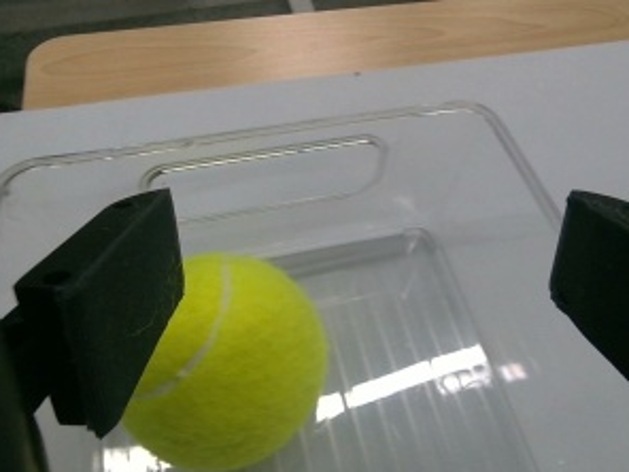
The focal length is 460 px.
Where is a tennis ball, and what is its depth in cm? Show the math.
Pixel: (230, 385)
Edges: (196, 469), (275, 269)
Size in pixels = √((275 - 196)² + (469 - 269)²) = 215 px
Physical size ≈ 6.0 cm
Distance from the camera = focal length · physical size / size in pixels = 460 · 6.0 / 215 = 12.8 cm
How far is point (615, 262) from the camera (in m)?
0.081
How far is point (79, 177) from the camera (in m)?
0.146
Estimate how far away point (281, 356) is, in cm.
12.5
